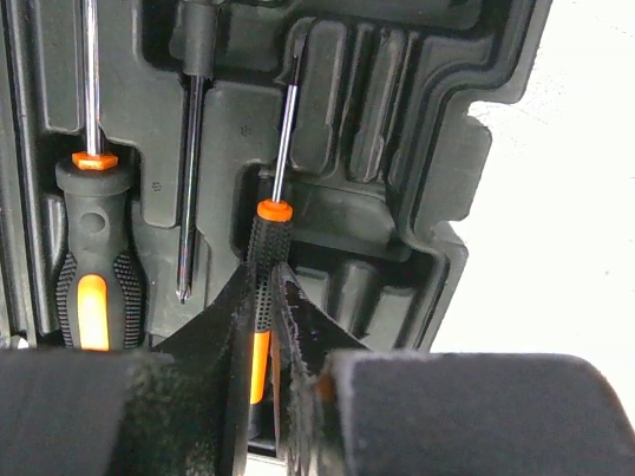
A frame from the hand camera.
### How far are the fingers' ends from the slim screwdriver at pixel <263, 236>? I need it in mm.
16

